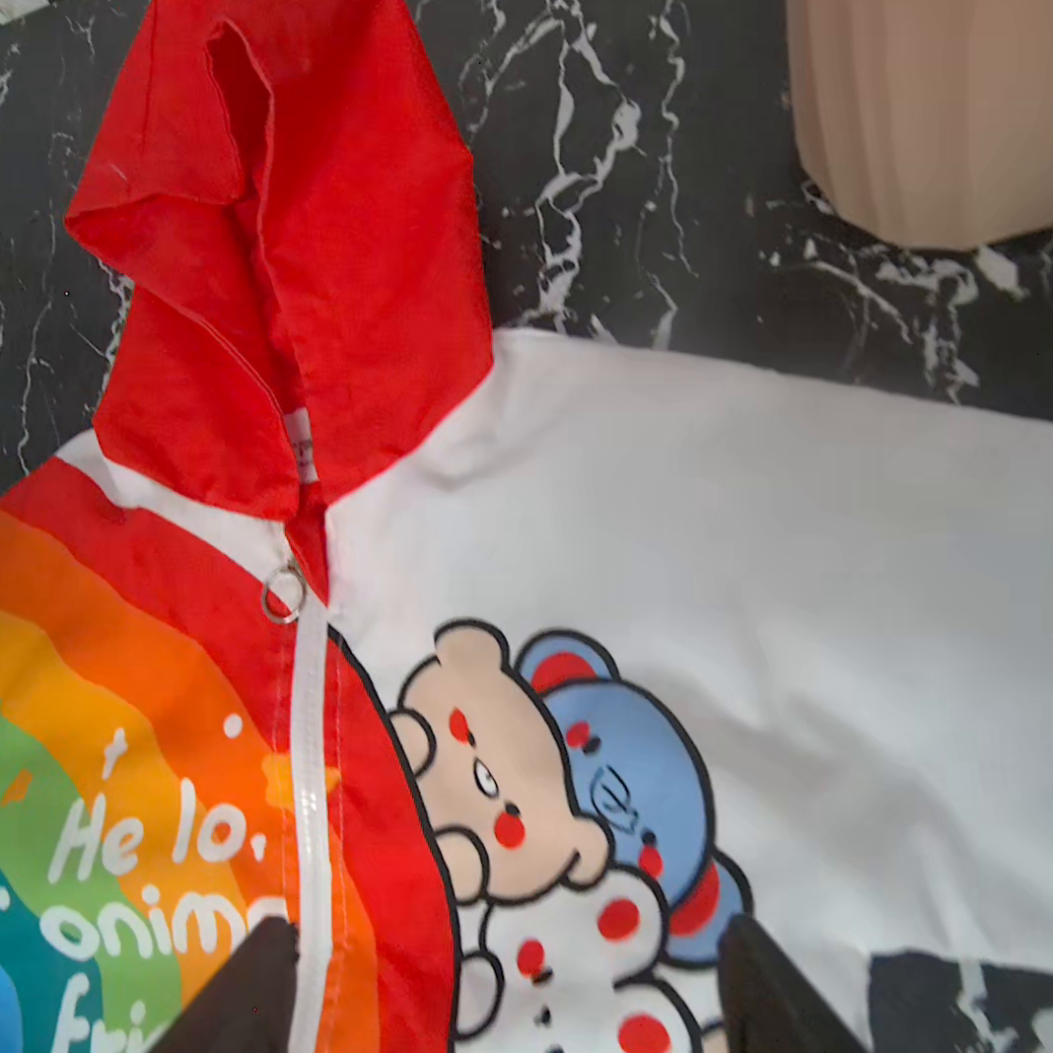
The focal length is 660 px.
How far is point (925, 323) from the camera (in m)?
0.229
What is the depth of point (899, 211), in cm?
21.4
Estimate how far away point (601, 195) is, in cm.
27.4
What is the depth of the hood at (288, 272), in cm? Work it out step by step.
Real size ≈ 14.7 cm
Edges: (135, 291), (479, 250)
Size in the image = √((479 − 135)² + (291 − 250)²) = 346 px
Distance from the camera = focal length × real size / size in the image = 660 × 14.7 / 346 = 28.0 cm
